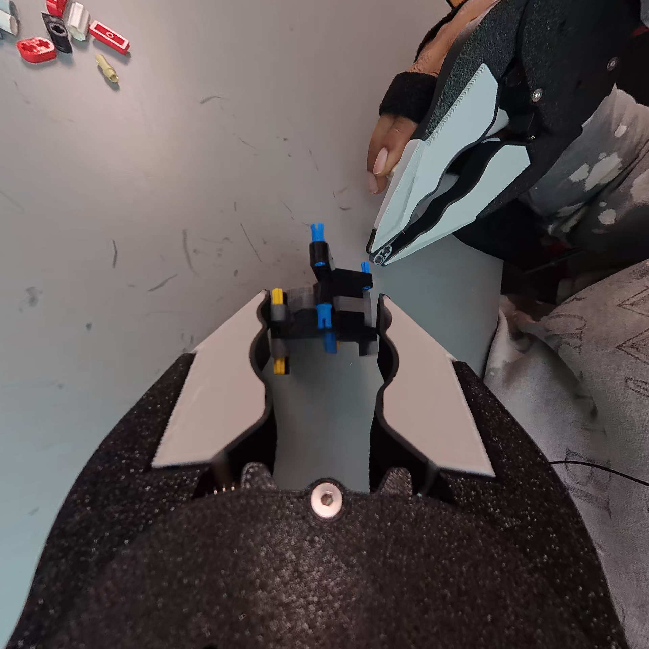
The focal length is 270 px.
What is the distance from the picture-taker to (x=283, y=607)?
40mm

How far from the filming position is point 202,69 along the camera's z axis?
182 mm

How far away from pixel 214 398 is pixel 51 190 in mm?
138

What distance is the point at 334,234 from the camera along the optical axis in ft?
0.682

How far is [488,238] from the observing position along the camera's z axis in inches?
11.56

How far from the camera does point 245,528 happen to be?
0.048m

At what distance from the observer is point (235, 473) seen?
0.067 metres

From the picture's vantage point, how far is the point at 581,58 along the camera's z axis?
13.6 cm

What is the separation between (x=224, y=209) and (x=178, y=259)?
1.76 inches

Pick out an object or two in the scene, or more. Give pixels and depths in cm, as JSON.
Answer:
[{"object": "grey table", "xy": [140, 210], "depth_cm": 14.5}]

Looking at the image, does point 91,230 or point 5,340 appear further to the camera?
point 91,230

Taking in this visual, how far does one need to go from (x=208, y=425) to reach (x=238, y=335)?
0.039m

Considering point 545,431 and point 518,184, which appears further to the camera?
point 545,431

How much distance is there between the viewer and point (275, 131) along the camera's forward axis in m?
0.202

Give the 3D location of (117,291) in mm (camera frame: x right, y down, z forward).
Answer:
(-100, -16, 132)

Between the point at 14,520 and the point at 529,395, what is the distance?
1.034 ft

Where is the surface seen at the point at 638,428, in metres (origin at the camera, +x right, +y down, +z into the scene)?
(0.205, 0.068, 0.177)

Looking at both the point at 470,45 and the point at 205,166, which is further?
the point at 205,166
